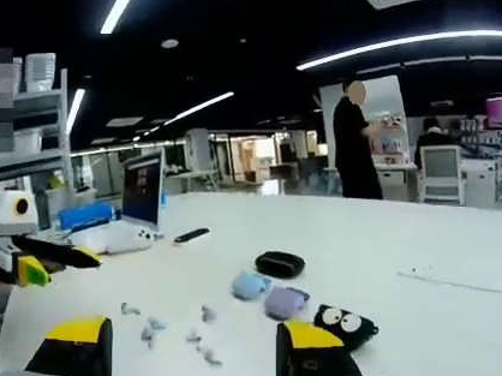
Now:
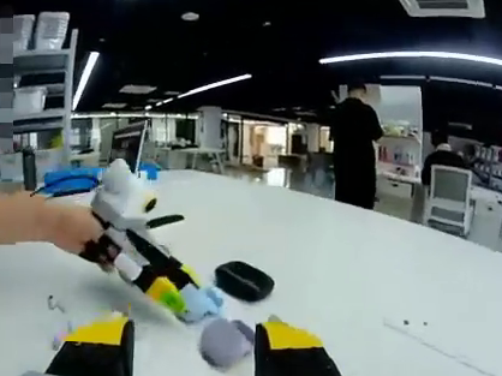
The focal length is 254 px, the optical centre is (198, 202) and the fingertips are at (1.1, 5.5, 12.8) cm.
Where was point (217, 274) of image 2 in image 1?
[257, 264]
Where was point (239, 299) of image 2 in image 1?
[280, 277]
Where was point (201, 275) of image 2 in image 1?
[243, 269]
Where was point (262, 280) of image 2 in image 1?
[294, 260]
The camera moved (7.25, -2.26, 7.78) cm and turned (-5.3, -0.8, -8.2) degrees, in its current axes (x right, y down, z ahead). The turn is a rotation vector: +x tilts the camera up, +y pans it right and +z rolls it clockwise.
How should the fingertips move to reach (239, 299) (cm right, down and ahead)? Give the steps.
Same point in image 1: (280, 277)
Lens distortion: too large to triangulate
Depth by eye ≈ 32.7 cm
Right of the camera ≈ 5.7 cm
Down from the camera ≈ 13.2 cm
Offset = (right, down, depth) − fingertips = (5.7, 13.2, 32.7) − (1.1, 5.5, 12.8) = (4.6, 7.7, 19.9) cm
Between the fingers? no
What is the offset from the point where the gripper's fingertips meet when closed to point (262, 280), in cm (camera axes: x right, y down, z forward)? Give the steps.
Same point in image 1: (294, 260)
Lens distortion: too large to triangulate
Depth by eye ≈ 33.1 cm
Right of the camera ≈ 8.8 cm
Down from the camera ≈ 10.7 cm
Offset = (right, down, depth) − fingertips = (8.8, 10.7, 33.1) − (1.1, 5.5, 12.8) = (7.7, 5.2, 20.3) cm
Between the fingers? no
